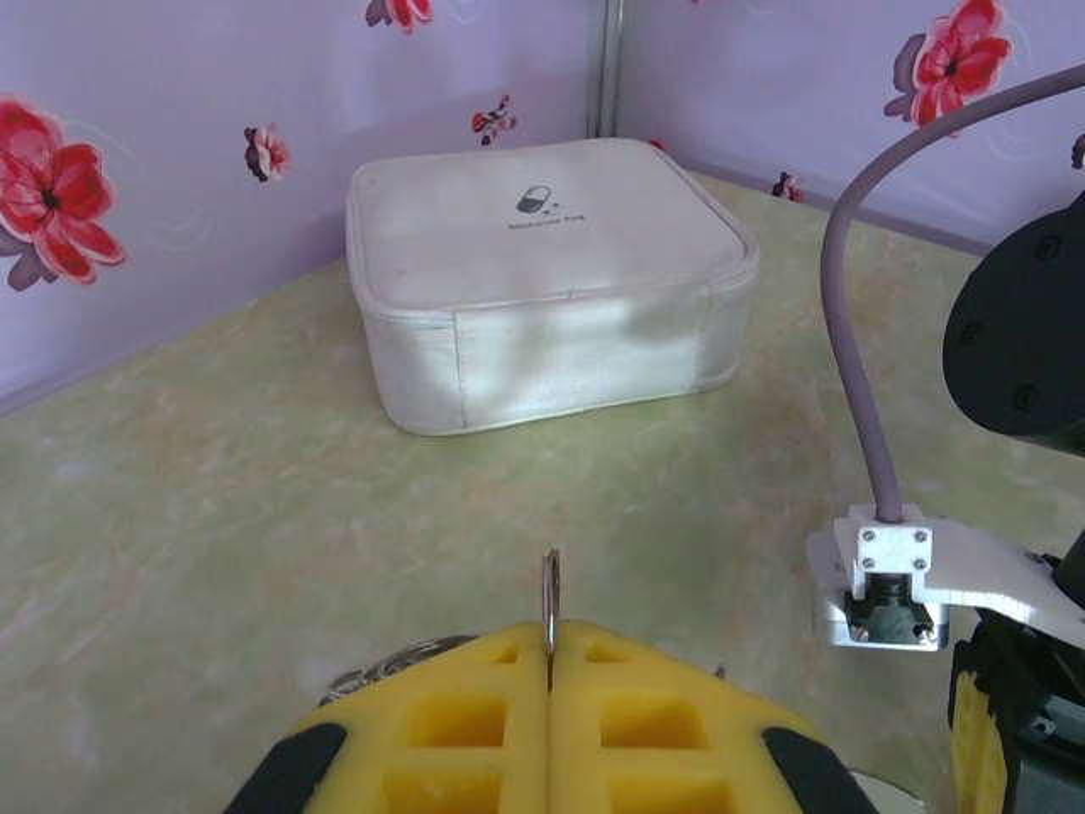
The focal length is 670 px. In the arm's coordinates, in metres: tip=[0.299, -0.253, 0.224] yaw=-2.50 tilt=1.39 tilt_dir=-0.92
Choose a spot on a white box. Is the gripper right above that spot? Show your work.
White box: at (560, 278)
Spot straight below the gripper: (550, 614)
Error right in the picture ~ 0.001 m
Error up in the picture ~ 0.299 m
Picture right, in the arm's axes = (cos(yaw), sin(yaw)) = (cos(-2.50), sin(-2.50)) = (-0.801, -0.598)
Picture up, in the arm's axes = (-sin(yaw), cos(yaw)) = (0.598, -0.801)
Move = error right * picture right + error up * picture up = 0.001 * (-0.801, -0.598) + 0.299 * (0.598, -0.801) = (0.178, -0.240) m
New position = tip + move = (0.299, -0.253) + (0.178, -0.240) = (0.477, -0.493) m
Length of the move = sqrt(0.178**2 + (-0.240)**2) = 0.299 m
Lined up (within 0.02 m)? 0.299 >= 0.02, so no
